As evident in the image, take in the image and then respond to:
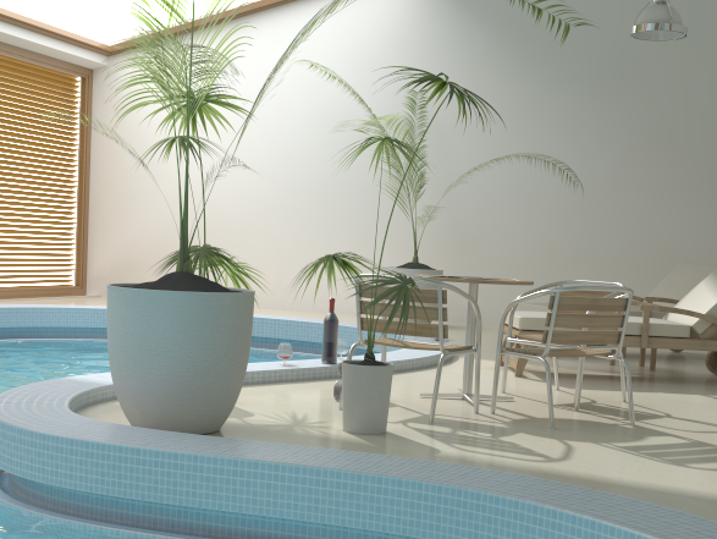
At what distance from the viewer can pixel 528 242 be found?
1272cm

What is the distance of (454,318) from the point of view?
13.0 metres

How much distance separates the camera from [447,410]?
19.5 feet

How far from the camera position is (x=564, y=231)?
12.6 m

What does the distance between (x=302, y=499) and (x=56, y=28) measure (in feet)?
35.0

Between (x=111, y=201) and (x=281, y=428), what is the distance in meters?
10.0

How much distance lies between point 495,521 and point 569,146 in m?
9.49

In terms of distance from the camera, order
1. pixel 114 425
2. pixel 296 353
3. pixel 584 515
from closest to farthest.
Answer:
pixel 584 515, pixel 114 425, pixel 296 353

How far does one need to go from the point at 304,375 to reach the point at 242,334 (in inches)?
84.5

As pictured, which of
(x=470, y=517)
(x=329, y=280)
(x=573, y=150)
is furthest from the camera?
(x=573, y=150)

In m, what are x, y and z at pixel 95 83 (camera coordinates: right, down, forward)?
(-3.49, -2.46, 14.61)

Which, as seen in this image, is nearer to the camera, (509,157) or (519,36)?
(509,157)

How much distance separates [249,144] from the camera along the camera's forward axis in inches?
547

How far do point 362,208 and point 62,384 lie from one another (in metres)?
8.06

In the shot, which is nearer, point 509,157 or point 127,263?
point 509,157

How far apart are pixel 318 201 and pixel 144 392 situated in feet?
29.7

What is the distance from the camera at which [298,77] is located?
13658 mm

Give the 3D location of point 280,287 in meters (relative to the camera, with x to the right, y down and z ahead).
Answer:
(-0.99, 0.24, 13.76)

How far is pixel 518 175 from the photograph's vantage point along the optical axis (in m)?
12.8

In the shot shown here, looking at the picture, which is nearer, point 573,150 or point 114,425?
point 114,425

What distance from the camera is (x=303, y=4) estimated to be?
13.6m

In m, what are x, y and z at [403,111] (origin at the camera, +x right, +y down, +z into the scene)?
(0.55, -1.90, 13.21)

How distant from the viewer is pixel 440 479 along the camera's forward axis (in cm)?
374
